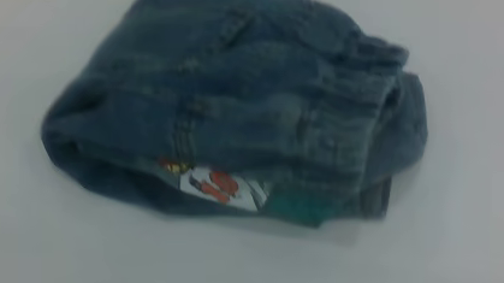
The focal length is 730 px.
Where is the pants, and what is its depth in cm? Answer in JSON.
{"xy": [232, 101], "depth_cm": 48.7}
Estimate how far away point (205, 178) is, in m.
0.487
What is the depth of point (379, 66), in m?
0.502
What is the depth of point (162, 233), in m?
0.518
